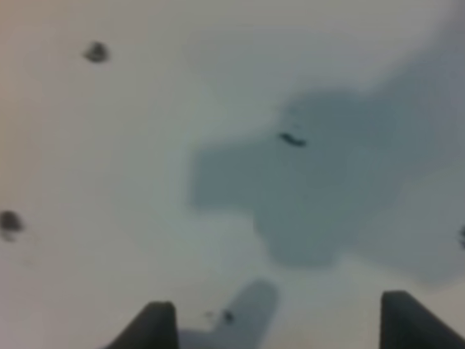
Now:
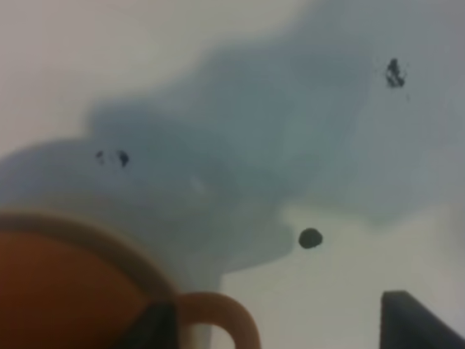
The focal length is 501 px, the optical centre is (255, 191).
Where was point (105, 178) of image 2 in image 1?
[218, 335]
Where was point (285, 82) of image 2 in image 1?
[368, 249]
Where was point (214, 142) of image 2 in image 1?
[308, 302]
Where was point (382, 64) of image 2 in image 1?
[455, 231]
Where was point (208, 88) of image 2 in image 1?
[301, 258]
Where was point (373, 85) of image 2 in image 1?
[449, 249]
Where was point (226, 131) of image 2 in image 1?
[318, 293]
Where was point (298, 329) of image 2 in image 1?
out of view
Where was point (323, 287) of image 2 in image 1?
out of view
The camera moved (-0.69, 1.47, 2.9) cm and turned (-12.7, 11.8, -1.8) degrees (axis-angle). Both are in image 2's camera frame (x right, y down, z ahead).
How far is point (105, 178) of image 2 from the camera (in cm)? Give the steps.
Match in image 1: (218, 335)
Lens distortion: small
Without the rotation = (218, 335) rotated by (12.7, -11.8, 1.8) degrees = (111, 220)
Parallax in y = 220 − 178 = 42 px
Pixels from centre = 220 − 191 = 29 px
Depth = (focal length × move down − pixels from centre × move ahead) ÷ parallax = (501 × 1.47 − 29 × 2.9) ÷ 42 = (736.47 − 84.1) ÷ 42 = 652.37 ÷ 42 = 15.5 cm
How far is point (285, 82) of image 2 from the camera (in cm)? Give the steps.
Match in image 1: (368, 249)
Lens distortion: small
Without the rotation = (368, 249) rotated by (12.7, -11.8, 1.8) degrees = (262, 139)
Parallax in y = 139 − 82 = 57 px
Pixels from centre = 139 − 191 = -52 px
Depth = (focal length × move down − pixels from centre × move ahead) ÷ parallax = (501 × 1.47 − (-52) × 2.9) ÷ 57 = (736.47 − (-150.8)) ÷ 57 = 887.27 ÷ 57 = 15.6 cm
